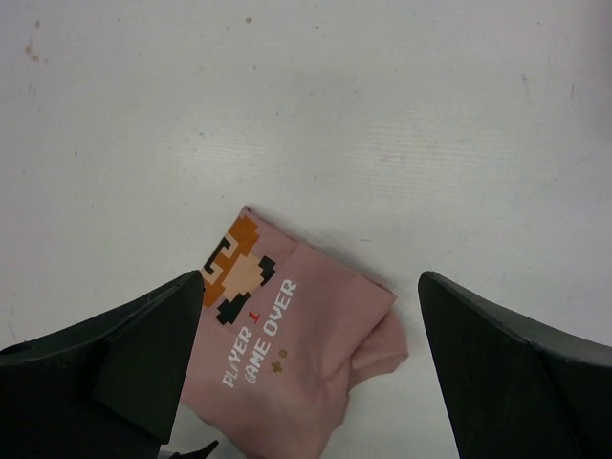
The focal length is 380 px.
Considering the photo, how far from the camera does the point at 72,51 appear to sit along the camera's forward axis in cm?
42.2

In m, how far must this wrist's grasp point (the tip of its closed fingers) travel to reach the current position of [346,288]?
0.209

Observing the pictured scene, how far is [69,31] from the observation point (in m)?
0.421

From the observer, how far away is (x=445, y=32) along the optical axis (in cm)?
34.8

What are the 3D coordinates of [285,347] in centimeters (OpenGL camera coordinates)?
(-2.7, -10.6, -35.5)

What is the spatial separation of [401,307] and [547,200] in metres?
0.169

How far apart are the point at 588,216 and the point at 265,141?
0.316m

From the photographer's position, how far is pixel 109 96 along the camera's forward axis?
419mm

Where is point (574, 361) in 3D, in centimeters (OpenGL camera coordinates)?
(4.8, -2.3, -6.8)

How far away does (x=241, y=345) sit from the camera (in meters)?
0.368

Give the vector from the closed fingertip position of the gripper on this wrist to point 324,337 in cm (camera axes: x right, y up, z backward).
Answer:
(1.2, -7.8, -20.6)

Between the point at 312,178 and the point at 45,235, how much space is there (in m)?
0.338

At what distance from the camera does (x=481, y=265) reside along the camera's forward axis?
362 mm

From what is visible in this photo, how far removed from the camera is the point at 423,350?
0.380m

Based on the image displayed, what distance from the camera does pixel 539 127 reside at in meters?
0.340

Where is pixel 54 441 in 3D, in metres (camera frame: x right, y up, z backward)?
(-0.047, -0.038, -0.068)

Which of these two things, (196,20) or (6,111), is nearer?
(196,20)

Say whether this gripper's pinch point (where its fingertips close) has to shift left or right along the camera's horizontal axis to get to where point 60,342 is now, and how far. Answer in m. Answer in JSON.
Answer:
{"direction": "left", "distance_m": 0.051}

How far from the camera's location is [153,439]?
10.4cm

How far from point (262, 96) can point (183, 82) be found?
9.1 cm

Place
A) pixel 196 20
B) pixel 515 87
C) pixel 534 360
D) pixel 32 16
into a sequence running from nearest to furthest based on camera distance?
1. pixel 534 360
2. pixel 515 87
3. pixel 196 20
4. pixel 32 16

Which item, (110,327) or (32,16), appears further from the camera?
(32,16)

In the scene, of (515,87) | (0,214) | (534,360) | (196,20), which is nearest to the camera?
(534,360)

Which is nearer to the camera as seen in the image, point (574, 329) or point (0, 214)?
point (574, 329)

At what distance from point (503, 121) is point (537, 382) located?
1.092 feet

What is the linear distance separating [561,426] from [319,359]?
307 mm

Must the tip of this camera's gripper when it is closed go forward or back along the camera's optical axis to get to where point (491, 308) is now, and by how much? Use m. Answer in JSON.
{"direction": "back", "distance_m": 0.041}
